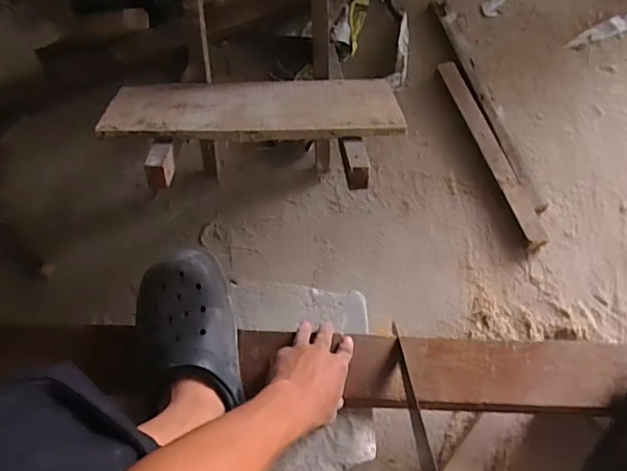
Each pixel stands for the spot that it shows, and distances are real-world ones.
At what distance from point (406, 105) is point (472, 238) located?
10.24 inches

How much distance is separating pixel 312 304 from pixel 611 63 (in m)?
0.691

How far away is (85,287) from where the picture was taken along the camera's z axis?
0.723 meters

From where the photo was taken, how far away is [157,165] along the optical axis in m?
0.532

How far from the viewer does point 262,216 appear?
30.58 inches

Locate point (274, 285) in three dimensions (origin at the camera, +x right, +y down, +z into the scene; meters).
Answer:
(-0.052, 0.067, 0.668)

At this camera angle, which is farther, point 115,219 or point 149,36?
point 149,36

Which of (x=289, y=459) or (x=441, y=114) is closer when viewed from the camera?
(x=289, y=459)

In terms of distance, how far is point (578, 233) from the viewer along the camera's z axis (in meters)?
0.769

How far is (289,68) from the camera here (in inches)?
34.62

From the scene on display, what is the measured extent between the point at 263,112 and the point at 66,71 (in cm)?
45.9

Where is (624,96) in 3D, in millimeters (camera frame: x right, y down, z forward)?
(519, -232, 866)

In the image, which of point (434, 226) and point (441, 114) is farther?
point (441, 114)

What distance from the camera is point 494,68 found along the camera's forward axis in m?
0.878

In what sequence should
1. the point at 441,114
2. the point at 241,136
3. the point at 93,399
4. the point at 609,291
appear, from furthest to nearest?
1. the point at 441,114
2. the point at 609,291
3. the point at 241,136
4. the point at 93,399

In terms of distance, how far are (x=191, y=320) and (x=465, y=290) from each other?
400mm

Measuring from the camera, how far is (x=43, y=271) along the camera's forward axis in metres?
0.717

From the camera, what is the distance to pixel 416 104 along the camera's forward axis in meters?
0.864

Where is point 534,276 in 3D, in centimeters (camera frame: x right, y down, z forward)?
(31.8, 6.0, 74.2)

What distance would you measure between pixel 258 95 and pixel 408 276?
336mm

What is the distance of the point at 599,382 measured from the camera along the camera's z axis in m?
0.607

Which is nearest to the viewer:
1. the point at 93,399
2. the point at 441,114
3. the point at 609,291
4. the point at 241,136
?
the point at 93,399

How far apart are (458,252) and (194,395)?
443 millimetres
